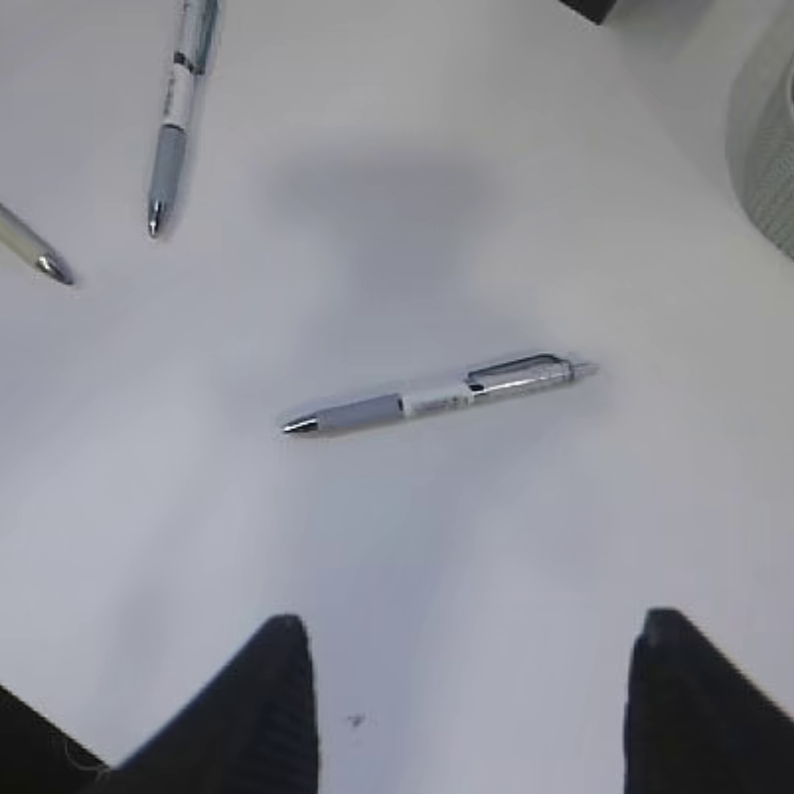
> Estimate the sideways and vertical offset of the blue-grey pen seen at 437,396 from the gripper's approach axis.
left: 0.9 cm; down: 9.4 cm
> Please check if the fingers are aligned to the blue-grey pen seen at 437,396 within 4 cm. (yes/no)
no
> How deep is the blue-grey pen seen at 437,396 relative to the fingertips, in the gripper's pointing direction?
about 31.5 cm
